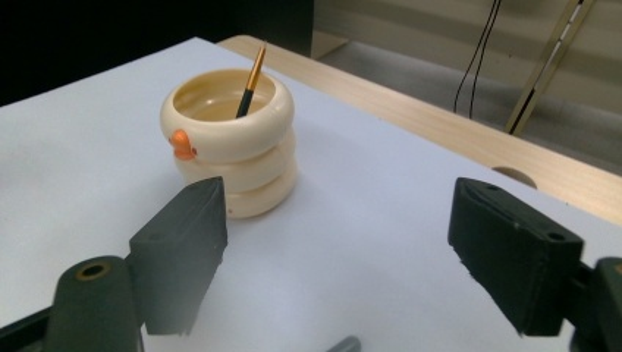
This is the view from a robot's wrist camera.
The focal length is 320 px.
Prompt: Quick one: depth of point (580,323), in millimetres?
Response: Point (580,323) sits about 62 mm away.

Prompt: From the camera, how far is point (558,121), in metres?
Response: Point (558,121) sits about 1.390 m away.

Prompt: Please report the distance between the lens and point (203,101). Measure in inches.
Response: 10.7 in.

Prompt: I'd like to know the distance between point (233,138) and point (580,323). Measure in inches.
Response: Roughly 7.6 in in a straight line.

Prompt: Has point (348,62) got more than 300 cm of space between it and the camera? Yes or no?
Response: no

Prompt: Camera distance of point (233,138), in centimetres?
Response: 21.5 cm or so.

